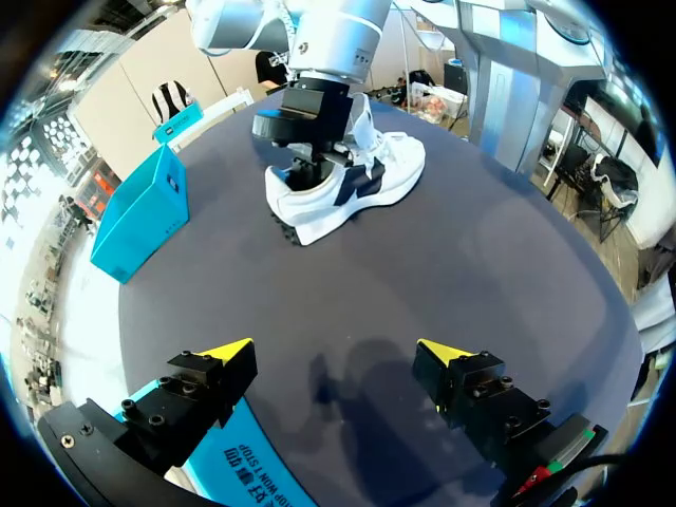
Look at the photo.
(1) At what distance from the camera does point (318, 374) appear? A rough figure will do.
Solution: About 25 cm
(2) What's the z-distance of point (153, 307) from the camera? A rough figure will do.
Solution: About 35 cm
(3) Report the depth value at point (164, 242). A rough figure will do.
Solution: About 44 cm
(4) Is the distance from the camera to point (277, 409) smaller than the distance from the camera to point (399, 444)?
Solution: No
(5) Find the depth of point (240, 92). A rough figure will do.
Solution: About 134 cm
